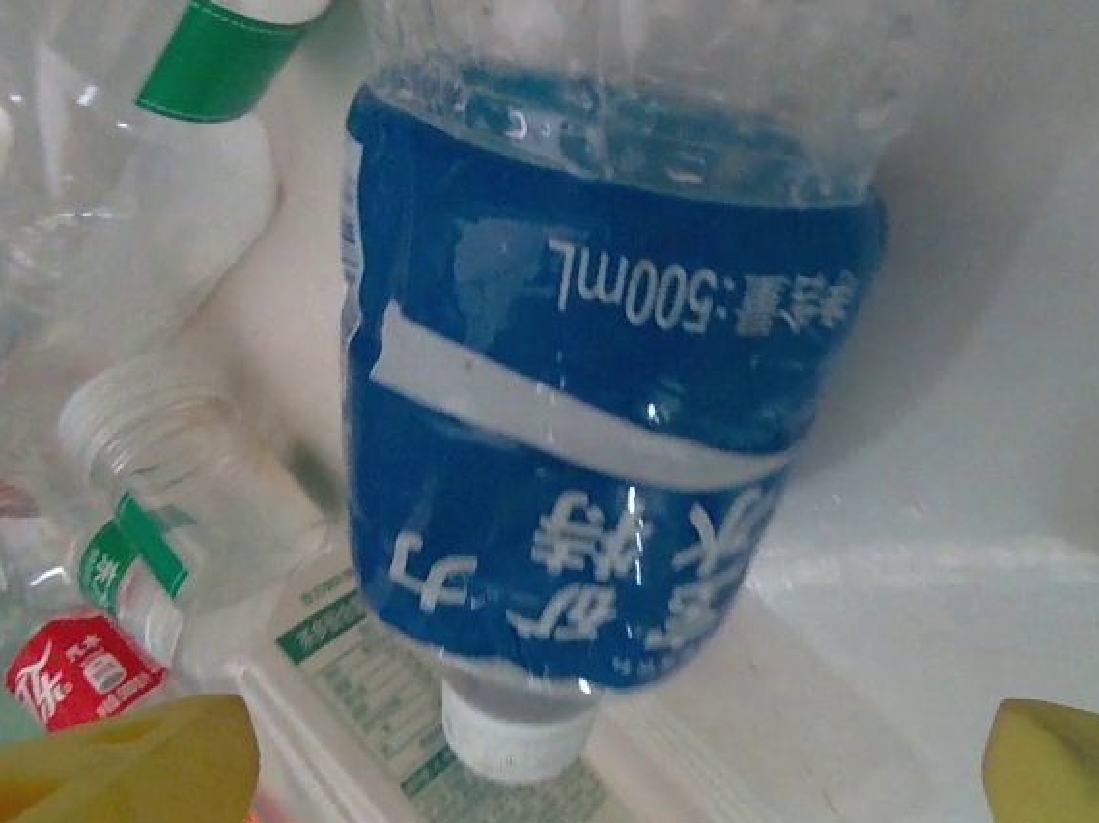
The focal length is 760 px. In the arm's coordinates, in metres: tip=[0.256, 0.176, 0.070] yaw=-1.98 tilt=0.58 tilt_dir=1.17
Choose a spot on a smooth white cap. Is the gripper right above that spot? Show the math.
Smooth white cap: pixel (512, 752)
Going straight down, the gripper lands at: (665, 683)
Error right in the picture ~ -0.030 m
Error up in the picture ~ -0.032 m
Picture right, in the arm's axes = (cos(yaw), sin(yaw)) = (cos(-1.98), sin(-1.98)) = (-0.398, -0.917)
Picture up, in the arm's axes = (-sin(yaw), cos(yaw)) = (0.917, -0.398)
Move = error right * picture right + error up * picture up = -0.030 * (-0.398, -0.917) + (-0.032) * (0.917, -0.398) = (-0.017, 0.040) m
New position = tip + move = (0.256, 0.176) + (-0.017, 0.040) = (0.239, 0.216) m
Distance to move = sqrt((-0.017)**2 + 0.040**2) = 0.043 m
Lined up (within 0.02 m)? 0.043 >= 0.02, so no
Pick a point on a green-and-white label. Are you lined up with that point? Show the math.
Green-and-white label: pixel (221, 58)
Going straight down, the gripper lands at: (665, 683)
Error right in the picture ~ -0.092 m
Error up in the picture ~ 0.076 m
Picture right, in the arm's axes = (cos(yaw), sin(yaw)) = (cos(-1.98), sin(-1.98)) = (-0.398, -0.917)
Picture up, in the arm's axes = (-sin(yaw), cos(yaw)) = (0.917, -0.398)
Move = error right * picture right + error up * picture up = -0.092 * (-0.398, -0.917) + 0.076 * (0.917, -0.398) = (0.106, 0.054) m
New position = tip + move = (0.256, 0.176) + (0.106, 0.054) = (0.362, 0.230) m
Distance to move = sqrt(0.106**2 + 0.054**2) = 0.119 m
Lined up (within 0.02 m)? 0.119 >= 0.02, so no
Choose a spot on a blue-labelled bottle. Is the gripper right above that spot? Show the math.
Blue-labelled bottle: pixel (617, 213)
Going straight down, the gripper lands at: (665, 683)
Error right in the picture ~ -0.001 m
Error up in the picture ~ 0.062 m
Picture right, in the arm's axes = (cos(yaw), sin(yaw)) = (cos(-1.98), sin(-1.98)) = (-0.398, -0.917)
Picture up, in the arm's axes = (-sin(yaw), cos(yaw)) = (0.917, -0.398)
Move = error right * picture right + error up * picture up = -0.001 * (-0.398, -0.917) + 0.062 * (0.917, -0.398) = (0.057, -0.024) m
New position = tip + move = (0.256, 0.176) + (0.057, -0.024) = (0.313, 0.152) m
Distance to move = sqrt(0.057**2 + (-0.024)**2) = 0.062 m
Lined up (within 0.02 m)? 0.062 >= 0.02, so no
